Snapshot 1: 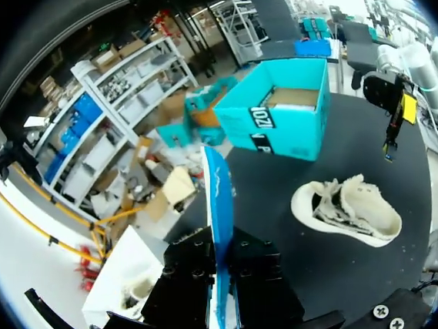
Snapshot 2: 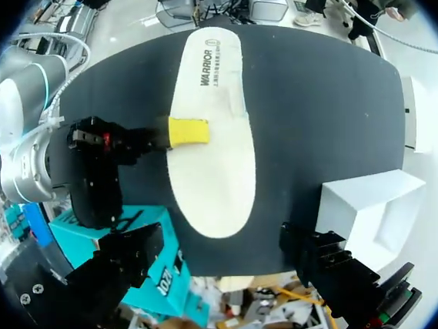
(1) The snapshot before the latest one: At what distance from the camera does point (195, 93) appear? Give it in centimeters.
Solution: 145.0
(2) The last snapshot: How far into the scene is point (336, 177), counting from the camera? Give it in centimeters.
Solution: 32.3
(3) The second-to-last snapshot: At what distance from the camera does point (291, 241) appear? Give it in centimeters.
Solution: 28.9
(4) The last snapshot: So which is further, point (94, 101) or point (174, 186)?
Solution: point (94, 101)
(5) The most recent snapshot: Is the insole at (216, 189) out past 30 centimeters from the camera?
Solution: no
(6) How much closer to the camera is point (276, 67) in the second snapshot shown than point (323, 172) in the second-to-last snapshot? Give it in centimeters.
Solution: 7.1
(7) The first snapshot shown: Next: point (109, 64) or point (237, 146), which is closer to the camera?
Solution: point (237, 146)
